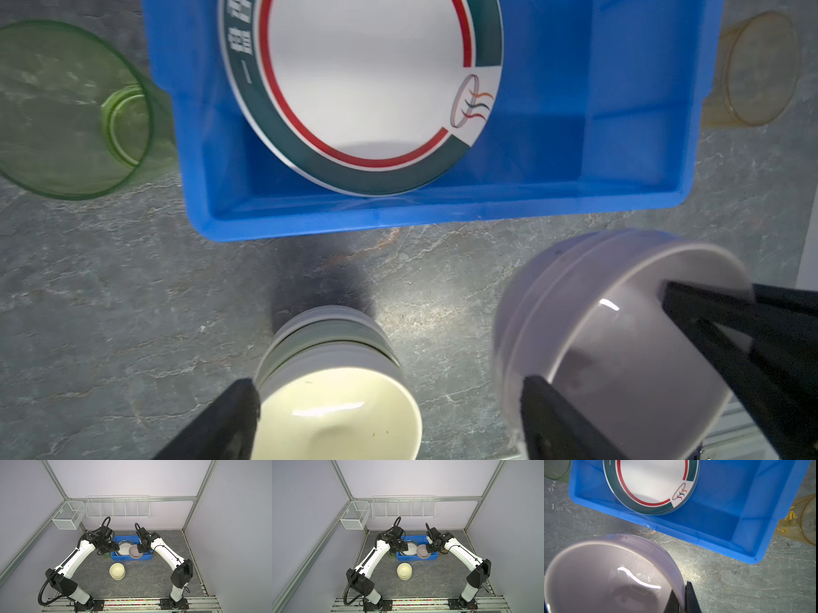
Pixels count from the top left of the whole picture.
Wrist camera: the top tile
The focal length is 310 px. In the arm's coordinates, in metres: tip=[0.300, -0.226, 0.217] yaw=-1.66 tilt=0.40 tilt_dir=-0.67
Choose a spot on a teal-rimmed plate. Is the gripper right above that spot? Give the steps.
Teal-rimmed plate: at (365, 46)
Where the gripper would land: (329, 250)
Gap right in the image ≈ 0.027 m
Gap up in the image ≈ 0.154 m
Image right, in the arm's axes = (cos(yaw), sin(yaw)) = (cos(-1.66), sin(-1.66)) = (-0.089, -0.996)
Image up, in the arm's axes = (-sin(yaw), cos(yaw)) = (0.996, -0.089)
Move = gap right × image right + gap up × image up = 0.027 × (-0.089, -0.996) + 0.154 × (0.996, -0.089) = (0.151, -0.041) m
Target = tip + move = (0.300, -0.226) + (0.151, -0.041) = (0.451, -0.267) m
Distance to move = √(0.151² + (-0.041)²) = 0.156 m
Lined up (within 0.02 m)? 0.156 ≥ 0.02, so no
